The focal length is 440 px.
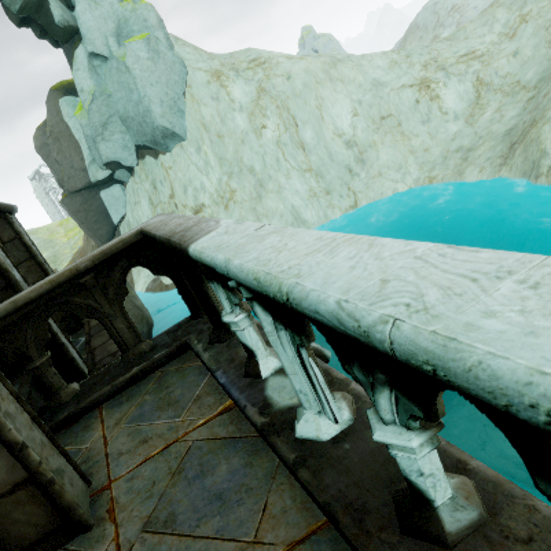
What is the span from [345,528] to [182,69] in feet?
103

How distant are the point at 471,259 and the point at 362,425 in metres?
1.72

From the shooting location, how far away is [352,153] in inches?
1092

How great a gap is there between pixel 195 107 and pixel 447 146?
15027 mm

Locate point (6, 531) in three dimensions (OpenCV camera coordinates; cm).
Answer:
(-182, 173, 260)

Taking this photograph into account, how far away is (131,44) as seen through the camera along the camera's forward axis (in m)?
26.8

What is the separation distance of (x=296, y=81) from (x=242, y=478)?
93.3ft

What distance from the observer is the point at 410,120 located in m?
27.0

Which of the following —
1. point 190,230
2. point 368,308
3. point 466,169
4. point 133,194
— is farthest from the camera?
point 133,194

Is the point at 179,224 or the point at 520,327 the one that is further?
the point at 179,224

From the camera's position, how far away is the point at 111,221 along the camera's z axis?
33000 mm

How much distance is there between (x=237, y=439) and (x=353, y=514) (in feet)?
4.12

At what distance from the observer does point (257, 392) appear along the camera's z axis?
3364mm

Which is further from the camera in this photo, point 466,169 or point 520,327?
point 466,169

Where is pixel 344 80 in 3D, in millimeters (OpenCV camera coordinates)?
(3828, -11341, 28335)

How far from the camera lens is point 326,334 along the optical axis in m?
1.79

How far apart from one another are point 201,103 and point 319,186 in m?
9.31

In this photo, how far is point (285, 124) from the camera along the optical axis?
27.9 m

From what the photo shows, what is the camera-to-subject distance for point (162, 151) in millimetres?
29654

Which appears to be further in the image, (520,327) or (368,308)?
(368,308)

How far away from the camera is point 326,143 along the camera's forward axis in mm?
28031

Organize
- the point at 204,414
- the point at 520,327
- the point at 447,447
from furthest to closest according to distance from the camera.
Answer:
the point at 204,414 > the point at 447,447 > the point at 520,327

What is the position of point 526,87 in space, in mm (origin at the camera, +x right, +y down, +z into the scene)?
(11664, -8682, 23664)
